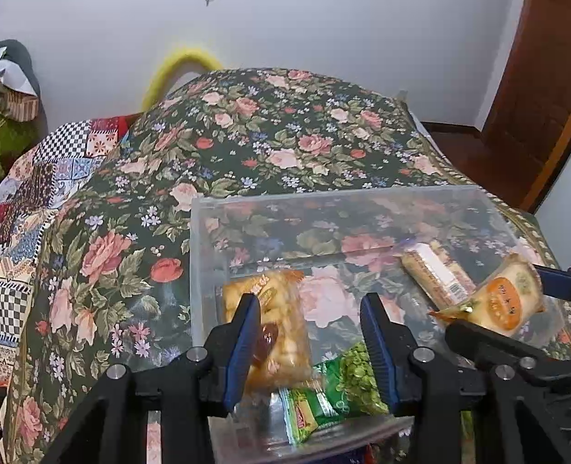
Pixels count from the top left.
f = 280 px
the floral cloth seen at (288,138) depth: 47.9 centimetres
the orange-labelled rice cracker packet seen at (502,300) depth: 11.6 centimetres
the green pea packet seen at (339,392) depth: 15.4 centimetres
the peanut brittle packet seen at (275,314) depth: 16.7 centimetres
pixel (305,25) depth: 115.7 centimetres
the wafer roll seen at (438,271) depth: 21.7 centimetres
